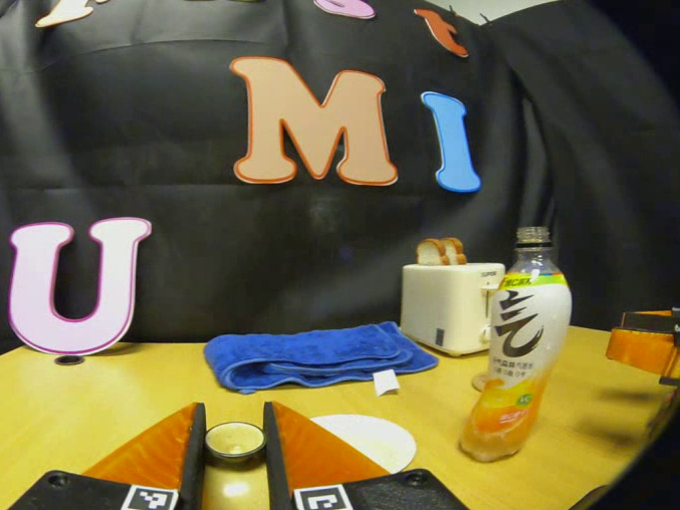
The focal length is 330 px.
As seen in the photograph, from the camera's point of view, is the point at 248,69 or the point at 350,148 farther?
the point at 350,148

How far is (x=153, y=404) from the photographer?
30.6 centimetres

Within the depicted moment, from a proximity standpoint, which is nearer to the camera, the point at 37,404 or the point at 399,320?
the point at 37,404

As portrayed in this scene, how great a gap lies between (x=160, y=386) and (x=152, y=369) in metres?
0.079

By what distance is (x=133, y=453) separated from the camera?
2.99 inches

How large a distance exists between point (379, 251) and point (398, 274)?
0.082m

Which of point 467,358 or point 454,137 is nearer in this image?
point 467,358

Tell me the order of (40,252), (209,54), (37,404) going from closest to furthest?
(37,404) < (40,252) < (209,54)

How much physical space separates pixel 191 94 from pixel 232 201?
0.288 meters

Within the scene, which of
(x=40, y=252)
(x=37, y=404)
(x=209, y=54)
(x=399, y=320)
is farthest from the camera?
(x=399, y=320)

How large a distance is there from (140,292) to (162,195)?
0.243 m

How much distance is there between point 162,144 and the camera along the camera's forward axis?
556 millimetres

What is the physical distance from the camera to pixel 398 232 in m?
0.786

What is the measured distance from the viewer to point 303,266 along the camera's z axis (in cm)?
70.3

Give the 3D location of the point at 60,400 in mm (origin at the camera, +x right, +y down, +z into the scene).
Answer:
(-328, 214, 247)

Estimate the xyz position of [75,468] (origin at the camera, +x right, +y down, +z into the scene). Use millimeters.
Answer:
(-195, 208, 140)

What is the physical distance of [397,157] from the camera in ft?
2.506

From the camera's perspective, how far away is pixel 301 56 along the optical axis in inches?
25.69

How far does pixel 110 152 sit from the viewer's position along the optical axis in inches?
20.52

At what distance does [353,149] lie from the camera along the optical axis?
70.1 cm

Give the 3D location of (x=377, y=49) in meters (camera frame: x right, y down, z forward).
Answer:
(0.162, -0.646, 0.743)

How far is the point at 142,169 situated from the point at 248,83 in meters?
0.310

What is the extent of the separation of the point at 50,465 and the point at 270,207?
0.619 m
